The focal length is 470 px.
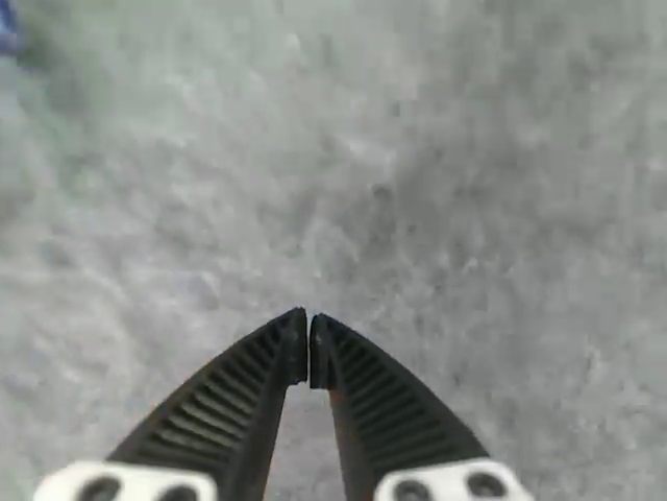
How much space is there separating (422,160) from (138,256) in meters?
0.099

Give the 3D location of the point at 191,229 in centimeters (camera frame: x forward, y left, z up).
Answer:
(15.6, 5.0, 0.7)

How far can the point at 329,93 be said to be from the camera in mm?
153

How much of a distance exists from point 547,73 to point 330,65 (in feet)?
0.232

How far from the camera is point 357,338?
0.382 ft

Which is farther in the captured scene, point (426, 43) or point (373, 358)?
point (426, 43)

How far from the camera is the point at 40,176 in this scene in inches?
6.04

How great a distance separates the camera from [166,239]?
0.156m

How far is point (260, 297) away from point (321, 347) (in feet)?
0.156

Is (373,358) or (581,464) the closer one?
(373,358)

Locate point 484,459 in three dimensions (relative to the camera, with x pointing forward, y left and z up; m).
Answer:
(0.080, -0.024, -0.036)

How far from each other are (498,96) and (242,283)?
0.343ft

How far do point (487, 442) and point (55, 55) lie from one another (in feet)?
0.633

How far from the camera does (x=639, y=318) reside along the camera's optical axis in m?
0.163

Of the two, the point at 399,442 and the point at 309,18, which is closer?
the point at 399,442

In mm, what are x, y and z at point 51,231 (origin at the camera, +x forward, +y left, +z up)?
(155, 96, 6)

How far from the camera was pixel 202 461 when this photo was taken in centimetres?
7.9

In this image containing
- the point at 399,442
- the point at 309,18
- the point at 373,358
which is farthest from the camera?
the point at 309,18

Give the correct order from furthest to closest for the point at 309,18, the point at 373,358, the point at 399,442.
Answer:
1. the point at 309,18
2. the point at 373,358
3. the point at 399,442

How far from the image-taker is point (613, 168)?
0.518ft

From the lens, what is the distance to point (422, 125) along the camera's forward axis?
15.5 centimetres

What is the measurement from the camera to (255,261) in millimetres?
157

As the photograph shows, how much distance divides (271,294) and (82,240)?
0.064m
